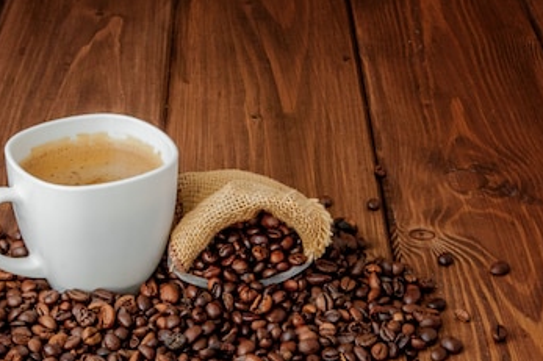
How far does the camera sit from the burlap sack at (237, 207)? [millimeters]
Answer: 1005 millimeters
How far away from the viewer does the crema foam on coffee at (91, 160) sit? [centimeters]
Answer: 101.7 centimeters
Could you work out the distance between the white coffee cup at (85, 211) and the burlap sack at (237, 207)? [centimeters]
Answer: 9.4 centimeters
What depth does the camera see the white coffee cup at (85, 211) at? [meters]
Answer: 0.956 meters
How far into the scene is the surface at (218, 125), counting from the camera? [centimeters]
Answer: 119.1 centimeters
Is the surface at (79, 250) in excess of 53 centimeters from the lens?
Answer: yes
